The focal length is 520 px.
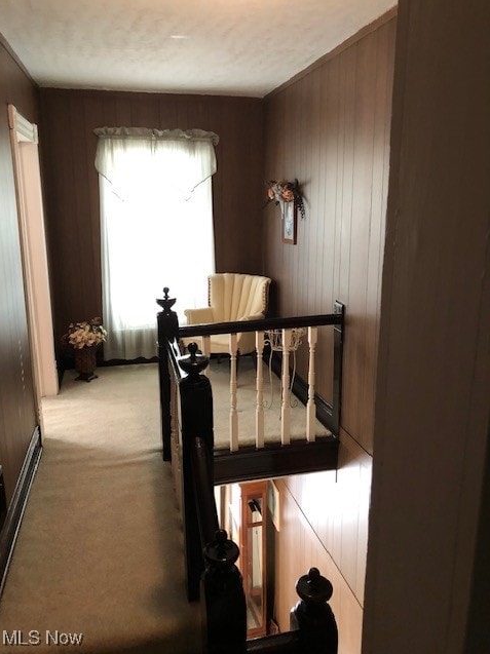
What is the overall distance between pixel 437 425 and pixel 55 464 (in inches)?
126

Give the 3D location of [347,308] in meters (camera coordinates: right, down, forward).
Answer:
(0.67, -0.12, 3.39)

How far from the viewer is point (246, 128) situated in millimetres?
5068

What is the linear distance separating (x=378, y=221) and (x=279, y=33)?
1.28m

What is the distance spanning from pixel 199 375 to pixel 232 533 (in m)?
5.14

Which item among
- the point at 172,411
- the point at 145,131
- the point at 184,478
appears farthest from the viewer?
the point at 145,131

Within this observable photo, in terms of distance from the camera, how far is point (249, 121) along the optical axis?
5057mm

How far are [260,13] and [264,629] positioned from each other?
5.77 metres

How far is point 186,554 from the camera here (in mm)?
2098

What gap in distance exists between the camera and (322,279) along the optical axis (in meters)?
3.82

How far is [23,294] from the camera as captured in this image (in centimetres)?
328

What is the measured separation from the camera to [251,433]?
354cm

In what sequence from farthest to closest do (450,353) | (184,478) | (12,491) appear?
(12,491) > (184,478) > (450,353)

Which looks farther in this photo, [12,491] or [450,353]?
[12,491]

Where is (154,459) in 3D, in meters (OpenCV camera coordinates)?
(-0.57, 0.83, 3.27)

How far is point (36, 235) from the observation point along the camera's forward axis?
4115 millimetres

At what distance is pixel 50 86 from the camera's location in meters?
4.54

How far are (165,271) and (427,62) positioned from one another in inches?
189

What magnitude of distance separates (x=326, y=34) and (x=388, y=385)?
3.23 meters

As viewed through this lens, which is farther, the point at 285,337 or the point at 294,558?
the point at 294,558

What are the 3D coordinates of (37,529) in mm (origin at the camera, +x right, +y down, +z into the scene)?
(-1027, 1002, 2584)

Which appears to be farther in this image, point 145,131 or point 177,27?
point 145,131

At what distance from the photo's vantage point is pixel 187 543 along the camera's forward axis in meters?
2.08
